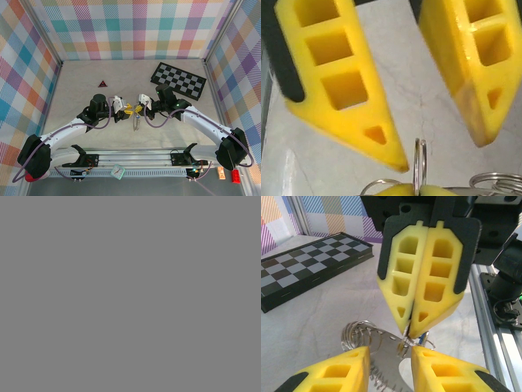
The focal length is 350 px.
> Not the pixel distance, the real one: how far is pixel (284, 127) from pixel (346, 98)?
I get 251 millimetres.
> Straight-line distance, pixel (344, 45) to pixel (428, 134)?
Around 233 millimetres.
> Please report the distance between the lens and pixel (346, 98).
104 millimetres.
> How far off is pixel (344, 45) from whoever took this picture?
Somewhere near 97 millimetres.
